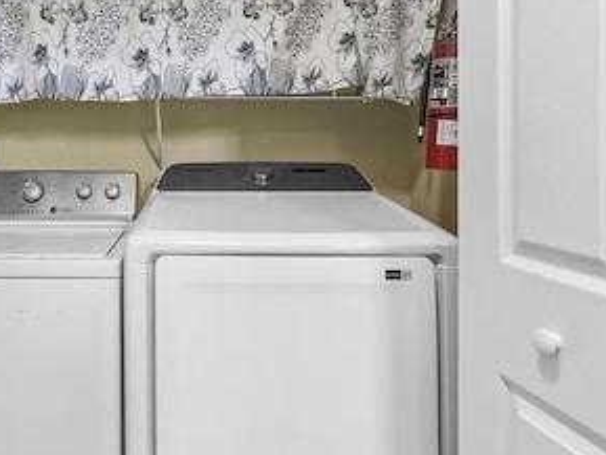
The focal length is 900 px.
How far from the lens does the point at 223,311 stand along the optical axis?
1.75m

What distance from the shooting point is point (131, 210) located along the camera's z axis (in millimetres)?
2590

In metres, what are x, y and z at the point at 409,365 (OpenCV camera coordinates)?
(0.21, 0.27, 1.78)

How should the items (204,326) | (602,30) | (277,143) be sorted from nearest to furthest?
(602,30) → (204,326) → (277,143)

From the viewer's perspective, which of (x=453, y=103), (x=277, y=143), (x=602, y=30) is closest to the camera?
(x=602, y=30)

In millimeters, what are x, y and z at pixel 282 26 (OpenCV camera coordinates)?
(-64, -560, 2562)

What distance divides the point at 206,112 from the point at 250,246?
3.73 feet

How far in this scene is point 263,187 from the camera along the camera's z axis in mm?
2575

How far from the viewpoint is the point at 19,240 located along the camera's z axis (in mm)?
2155

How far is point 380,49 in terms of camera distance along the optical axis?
258 centimetres

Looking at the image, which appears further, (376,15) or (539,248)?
(376,15)

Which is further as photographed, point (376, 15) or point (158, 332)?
point (376, 15)

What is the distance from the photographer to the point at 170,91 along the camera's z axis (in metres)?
2.54

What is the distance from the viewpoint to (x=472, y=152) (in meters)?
1.45

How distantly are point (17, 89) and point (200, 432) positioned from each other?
4.12 feet

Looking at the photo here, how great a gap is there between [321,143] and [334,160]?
65 mm

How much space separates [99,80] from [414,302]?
122cm

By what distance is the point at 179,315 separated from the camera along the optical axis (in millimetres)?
1747

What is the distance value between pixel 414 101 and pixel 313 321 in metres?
1.06

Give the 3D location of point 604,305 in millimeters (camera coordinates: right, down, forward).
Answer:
(334, 89, 1059)

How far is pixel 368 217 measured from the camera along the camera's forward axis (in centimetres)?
208

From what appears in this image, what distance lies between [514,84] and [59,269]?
99cm

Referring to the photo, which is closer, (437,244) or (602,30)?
(602,30)
